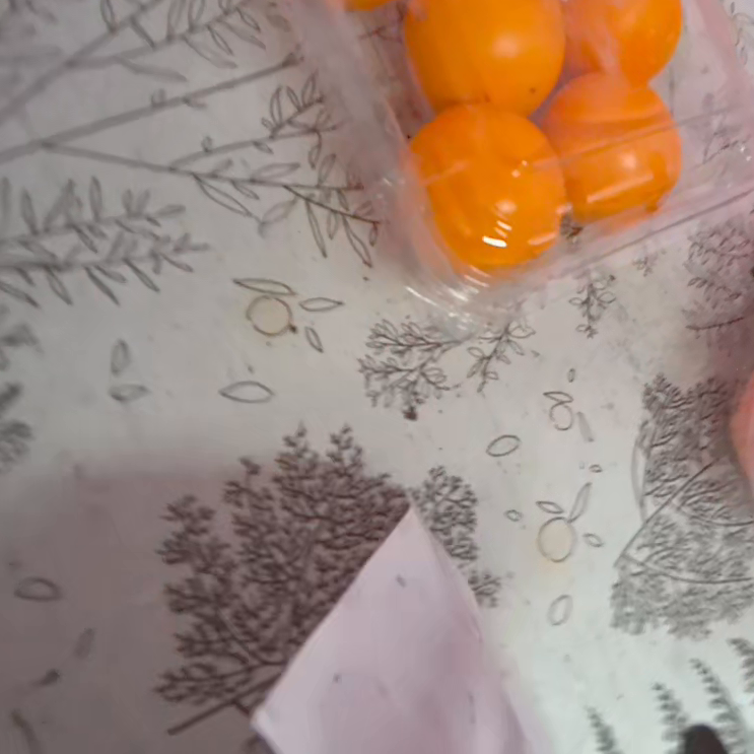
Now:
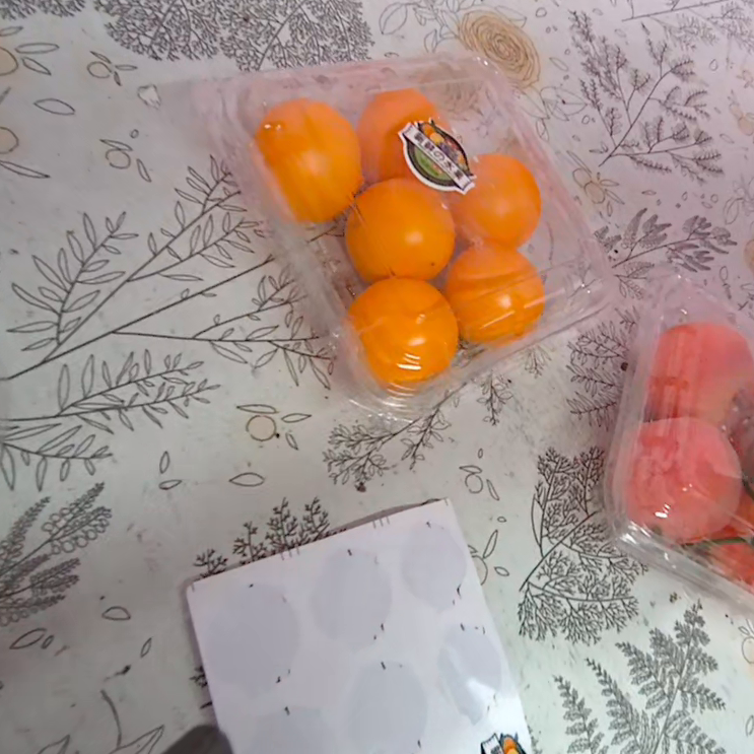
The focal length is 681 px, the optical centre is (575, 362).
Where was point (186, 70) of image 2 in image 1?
out of view
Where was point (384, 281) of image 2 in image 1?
[461, 109]
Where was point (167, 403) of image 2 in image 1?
[127, 266]
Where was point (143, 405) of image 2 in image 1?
[88, 266]
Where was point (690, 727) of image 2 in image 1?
out of view
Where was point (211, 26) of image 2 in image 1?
out of view
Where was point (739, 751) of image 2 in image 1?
out of view
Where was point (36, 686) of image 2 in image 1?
out of view
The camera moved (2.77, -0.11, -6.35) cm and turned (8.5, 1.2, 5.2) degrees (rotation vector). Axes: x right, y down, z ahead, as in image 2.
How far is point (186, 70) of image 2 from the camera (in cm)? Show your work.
Match in image 1: out of view, so can't triangulate
Estimated depth ≈ 21.5 cm
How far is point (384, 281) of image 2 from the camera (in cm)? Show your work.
Match in image 1: (461, 109)
Lens distortion: small, but non-square pixels can throw off triangulation
Estimated depth ≈ 19.5 cm
